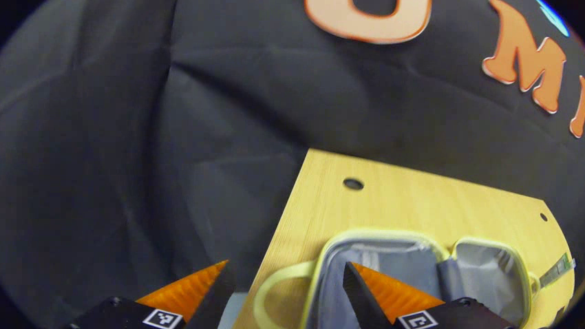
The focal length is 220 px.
**Question:** Tell me the distance between the spot at (121, 104) and the loop handle at (268, 307). Reply in plain English. Don't guess: give "absent" if it isn't shown.
**Answer:** Straight-line distance, the spot at (121, 104) to the loop handle at (268, 307): 54.8 cm.

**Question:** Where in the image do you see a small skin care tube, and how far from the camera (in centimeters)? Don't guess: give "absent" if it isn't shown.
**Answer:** absent

**Question:** Note to self: check how much farther the spot at (371, 175) is from the camera than the spot at (411, 254). Answer in a sentence.
**Answer:** Relative to the spot at (411, 254), the spot at (371, 175) is further back by 30.6 cm.

